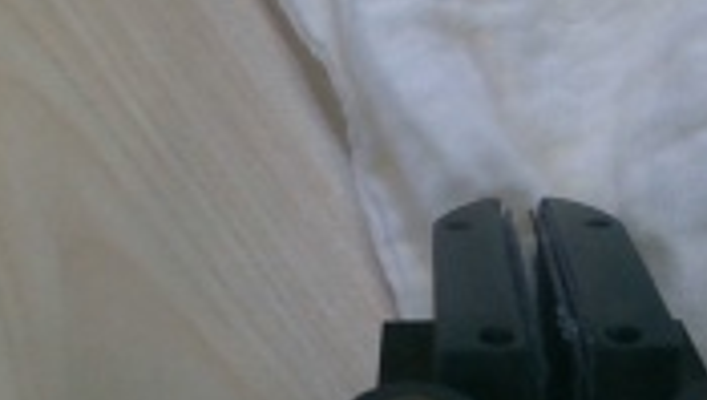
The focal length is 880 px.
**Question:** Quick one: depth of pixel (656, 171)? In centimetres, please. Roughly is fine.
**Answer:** 9cm

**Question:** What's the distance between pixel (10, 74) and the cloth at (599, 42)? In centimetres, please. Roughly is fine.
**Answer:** 11cm

